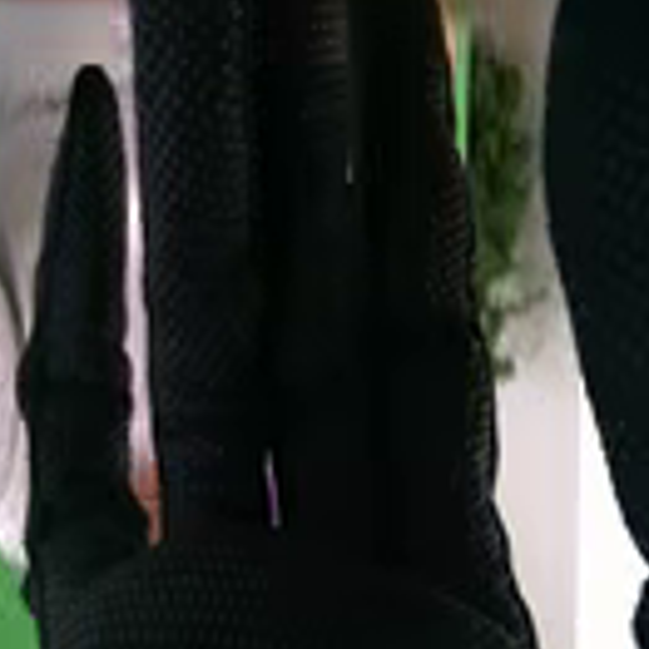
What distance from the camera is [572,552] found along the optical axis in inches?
100.14

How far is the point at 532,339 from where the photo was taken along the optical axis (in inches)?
103.28

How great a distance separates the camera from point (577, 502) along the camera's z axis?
8.257ft

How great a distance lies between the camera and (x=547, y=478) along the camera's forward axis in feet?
8.546

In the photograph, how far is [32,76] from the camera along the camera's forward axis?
0.575 meters

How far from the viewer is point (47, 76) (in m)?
0.576

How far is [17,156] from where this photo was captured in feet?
1.895

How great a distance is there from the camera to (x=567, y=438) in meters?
2.531

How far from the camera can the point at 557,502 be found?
8.464ft
